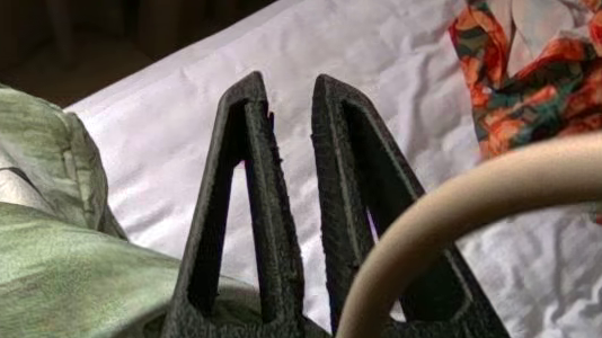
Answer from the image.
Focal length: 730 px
- distance from camera to the orange-and-green garment near (551, 67): 921 millimeters
- distance from camera to the point at (169, 23): 1861 millimeters
- distance from camera to the point at (587, 90): 907 millimeters
